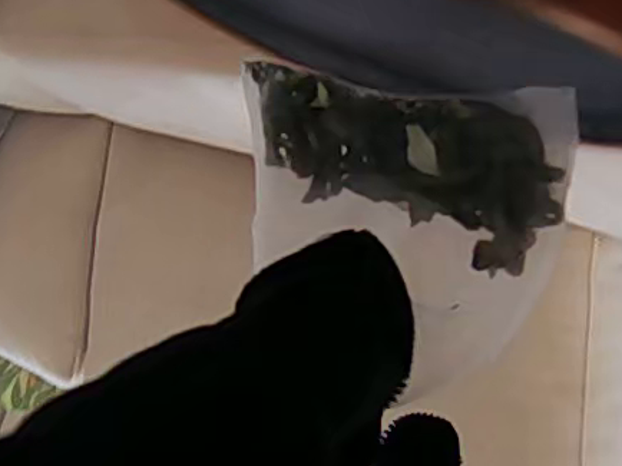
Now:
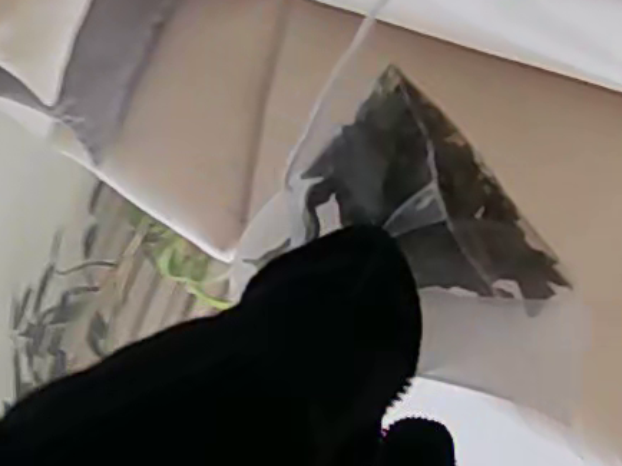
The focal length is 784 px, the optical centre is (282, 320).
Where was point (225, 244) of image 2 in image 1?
[69, 371]
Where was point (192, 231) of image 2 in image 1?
[34, 361]
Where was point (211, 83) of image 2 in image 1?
[43, 213]
